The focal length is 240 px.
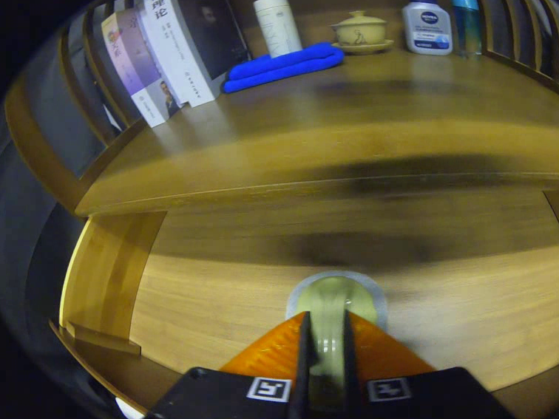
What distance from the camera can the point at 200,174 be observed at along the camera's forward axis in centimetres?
13.2

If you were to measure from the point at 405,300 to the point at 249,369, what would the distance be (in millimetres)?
126

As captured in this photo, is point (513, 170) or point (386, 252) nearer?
point (513, 170)

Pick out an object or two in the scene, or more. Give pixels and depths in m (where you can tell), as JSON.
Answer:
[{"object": "pump bottle", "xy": [275, 15]}, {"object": "wooden cabinet", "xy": [444, 284], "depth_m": 0.142}, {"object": "folded blue towel", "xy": [285, 66], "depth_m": 0.211}, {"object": "lotion dispenser", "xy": [426, 22]}, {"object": "blue tumbler", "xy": [466, 22]}, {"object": "warm wood desk", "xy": [370, 129], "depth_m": 0.108}]

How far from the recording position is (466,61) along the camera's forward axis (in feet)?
0.55

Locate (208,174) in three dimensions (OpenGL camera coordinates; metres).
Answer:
(-0.040, 0.022, -0.128)

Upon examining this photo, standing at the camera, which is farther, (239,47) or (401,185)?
(239,47)

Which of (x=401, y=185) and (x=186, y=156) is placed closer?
(x=401, y=185)

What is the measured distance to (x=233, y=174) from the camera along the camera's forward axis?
0.12 metres

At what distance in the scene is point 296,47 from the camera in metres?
0.23

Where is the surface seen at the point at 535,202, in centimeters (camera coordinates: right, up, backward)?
(25.9, 1.4, -14.3)

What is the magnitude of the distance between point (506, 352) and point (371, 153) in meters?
0.19

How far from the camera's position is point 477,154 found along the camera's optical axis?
76 mm

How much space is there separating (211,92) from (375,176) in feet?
0.77

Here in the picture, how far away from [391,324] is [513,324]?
10.5 cm

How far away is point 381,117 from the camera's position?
113 millimetres

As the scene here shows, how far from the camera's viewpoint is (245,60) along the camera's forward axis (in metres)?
0.30

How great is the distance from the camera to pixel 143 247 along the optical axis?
270mm
